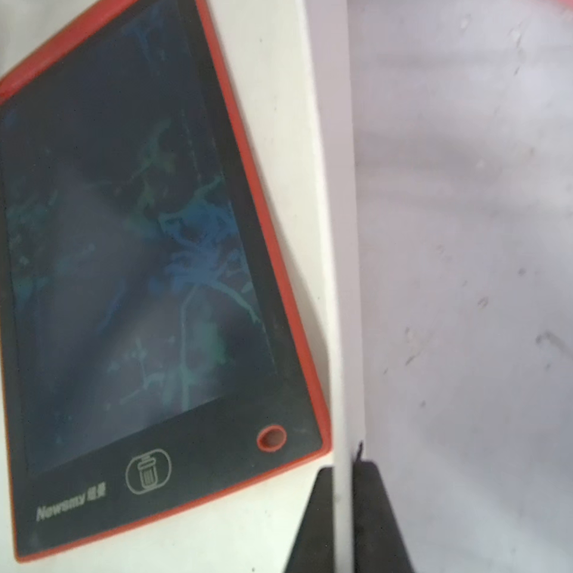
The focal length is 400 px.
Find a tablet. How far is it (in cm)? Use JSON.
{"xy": [165, 402], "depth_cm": 15.1}
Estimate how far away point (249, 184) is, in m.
0.151
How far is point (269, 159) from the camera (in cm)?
15.2
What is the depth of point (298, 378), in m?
0.139
